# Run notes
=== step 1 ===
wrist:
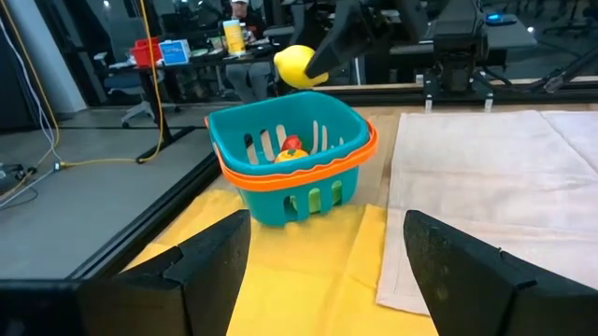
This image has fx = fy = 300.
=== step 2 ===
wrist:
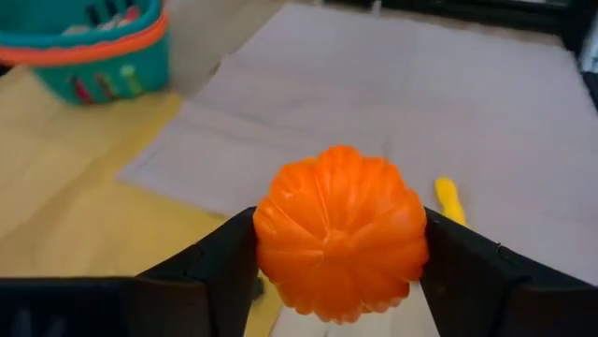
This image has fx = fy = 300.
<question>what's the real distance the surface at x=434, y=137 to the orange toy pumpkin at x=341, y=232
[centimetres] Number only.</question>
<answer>28.8</answer>
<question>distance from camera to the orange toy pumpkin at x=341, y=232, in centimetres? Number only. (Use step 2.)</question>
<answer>7.4</answer>
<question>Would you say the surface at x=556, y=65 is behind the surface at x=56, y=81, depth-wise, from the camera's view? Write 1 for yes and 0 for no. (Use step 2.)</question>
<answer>1</answer>
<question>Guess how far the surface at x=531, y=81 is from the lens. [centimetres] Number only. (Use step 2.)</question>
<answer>40.0</answer>
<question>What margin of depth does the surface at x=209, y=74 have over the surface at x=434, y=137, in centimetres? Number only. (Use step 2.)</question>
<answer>7.2</answer>
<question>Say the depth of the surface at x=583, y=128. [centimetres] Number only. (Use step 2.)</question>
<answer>33.9</answer>
